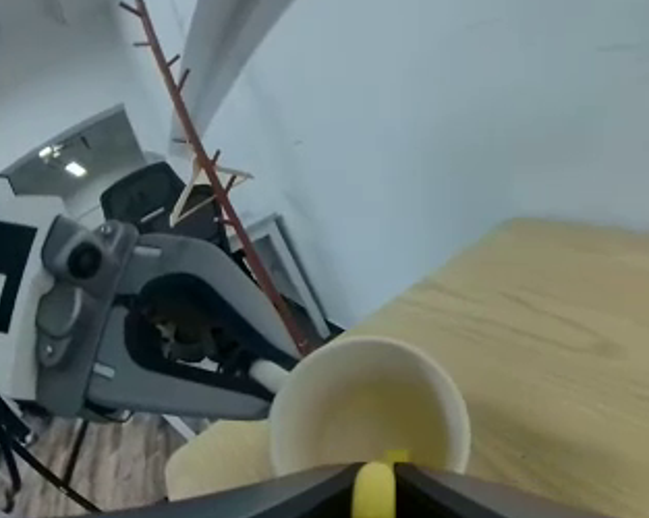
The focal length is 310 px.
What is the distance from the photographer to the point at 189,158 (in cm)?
265.9

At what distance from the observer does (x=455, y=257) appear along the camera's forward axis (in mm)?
415

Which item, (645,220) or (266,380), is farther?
(645,220)

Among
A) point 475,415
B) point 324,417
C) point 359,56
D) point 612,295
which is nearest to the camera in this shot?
point 324,417

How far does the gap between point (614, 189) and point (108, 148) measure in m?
4.068

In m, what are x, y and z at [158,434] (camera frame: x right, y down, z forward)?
(-1.116, 1.077, 1.759)

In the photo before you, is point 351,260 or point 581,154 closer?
point 581,154

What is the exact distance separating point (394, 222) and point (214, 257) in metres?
0.674

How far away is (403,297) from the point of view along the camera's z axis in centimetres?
37.2

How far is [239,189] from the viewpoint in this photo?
1.894 m

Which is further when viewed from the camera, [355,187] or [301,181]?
[301,181]

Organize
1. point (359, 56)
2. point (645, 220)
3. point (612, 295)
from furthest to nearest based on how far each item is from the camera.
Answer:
point (359, 56)
point (645, 220)
point (612, 295)

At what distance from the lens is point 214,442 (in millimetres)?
271

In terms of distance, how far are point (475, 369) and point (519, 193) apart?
0.364 meters

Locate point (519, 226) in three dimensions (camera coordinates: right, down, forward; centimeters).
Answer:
(30.1, -5.9, 43.4)

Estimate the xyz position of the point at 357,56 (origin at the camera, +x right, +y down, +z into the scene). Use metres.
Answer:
(0.056, -0.426, 0.616)

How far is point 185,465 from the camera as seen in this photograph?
25.9 centimetres

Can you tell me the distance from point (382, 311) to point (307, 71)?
702 millimetres

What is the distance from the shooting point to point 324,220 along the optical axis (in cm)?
113.6

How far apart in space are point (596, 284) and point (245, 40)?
116.6 centimetres

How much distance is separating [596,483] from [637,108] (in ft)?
1.343

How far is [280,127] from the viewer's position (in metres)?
1.063

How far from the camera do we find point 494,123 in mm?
438
